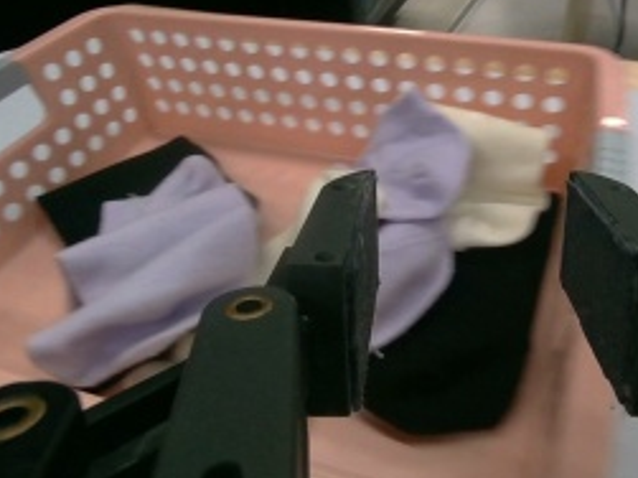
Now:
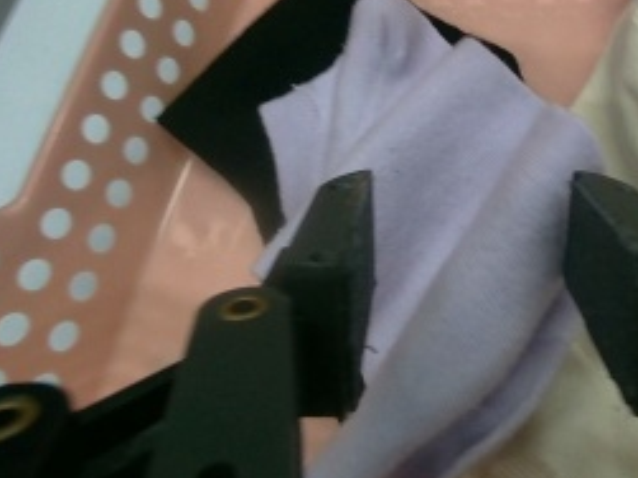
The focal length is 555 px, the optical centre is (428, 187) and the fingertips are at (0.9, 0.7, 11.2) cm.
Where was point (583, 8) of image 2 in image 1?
[303, 189]
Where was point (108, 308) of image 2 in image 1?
out of view
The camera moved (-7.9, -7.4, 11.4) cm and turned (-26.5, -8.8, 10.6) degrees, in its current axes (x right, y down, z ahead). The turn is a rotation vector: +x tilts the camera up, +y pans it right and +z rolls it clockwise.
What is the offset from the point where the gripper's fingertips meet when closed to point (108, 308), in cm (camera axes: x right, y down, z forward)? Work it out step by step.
In image 1: out of view, so can't triangulate
Depth by eye ≈ 17.1 cm
Right of the camera ≈ -10.0 cm
Down from the camera ≈ 3.8 cm
From the fingertips = (right, down, depth) - fingertips = (-10.0, 3.8, 17.1) - (0.9, 0.7, 11.2) = (-10.9, 3.1, 5.9) cm
Between the fingers? no
